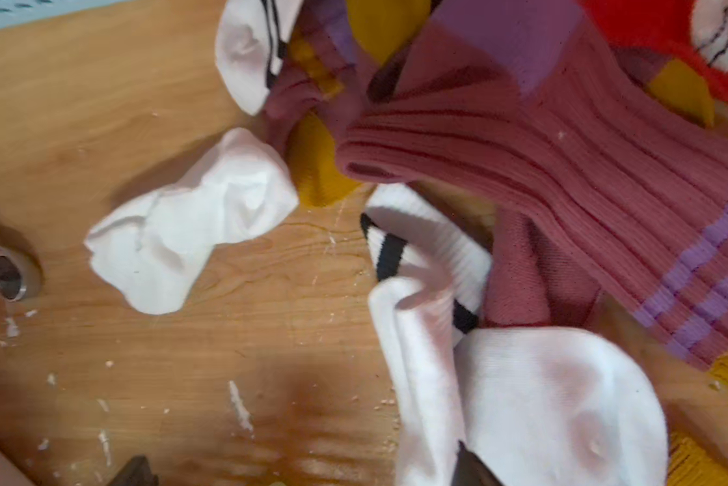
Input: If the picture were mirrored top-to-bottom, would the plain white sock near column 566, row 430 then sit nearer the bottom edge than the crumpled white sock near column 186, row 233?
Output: No.
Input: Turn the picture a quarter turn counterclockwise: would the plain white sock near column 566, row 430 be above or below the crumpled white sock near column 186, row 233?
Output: Above.
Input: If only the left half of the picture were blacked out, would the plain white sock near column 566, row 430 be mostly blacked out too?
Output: No.
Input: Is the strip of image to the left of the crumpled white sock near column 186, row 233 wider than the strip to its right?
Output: No.
